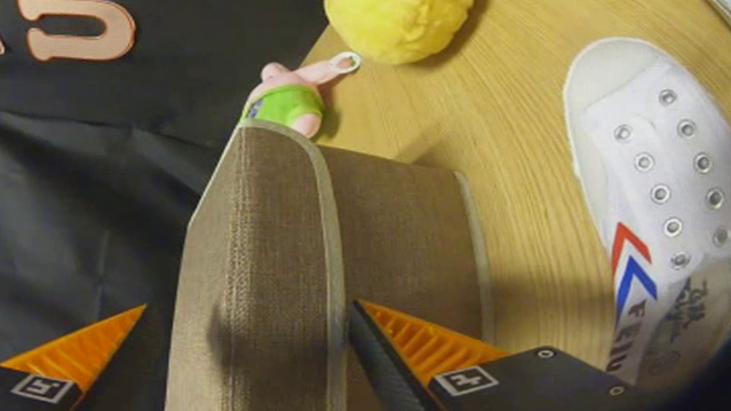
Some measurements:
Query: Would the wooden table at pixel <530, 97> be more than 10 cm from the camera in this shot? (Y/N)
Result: Y
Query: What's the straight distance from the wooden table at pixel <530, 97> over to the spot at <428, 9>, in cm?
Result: 11.7 cm
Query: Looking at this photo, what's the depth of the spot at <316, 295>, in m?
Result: 0.157 m
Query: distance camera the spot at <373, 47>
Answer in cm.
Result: 31.0 cm
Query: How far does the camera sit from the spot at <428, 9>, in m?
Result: 0.267 m
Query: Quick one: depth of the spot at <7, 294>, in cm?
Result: 57.5 cm
